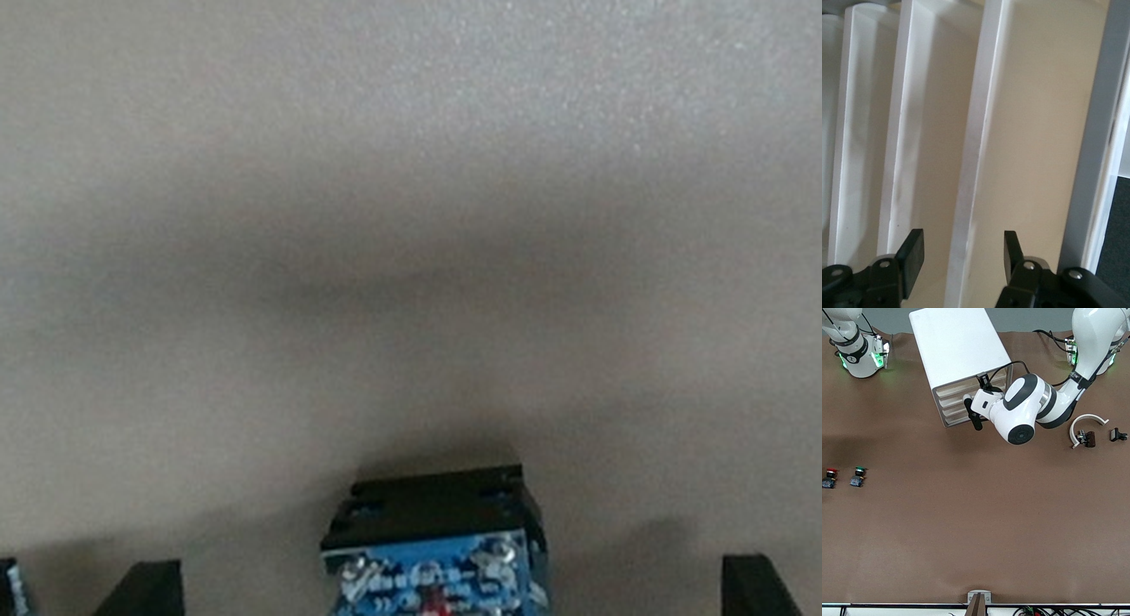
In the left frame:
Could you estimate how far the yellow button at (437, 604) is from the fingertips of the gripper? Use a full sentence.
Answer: The yellow button at (437, 604) sits 14 millimeters from the gripper's fingertips.
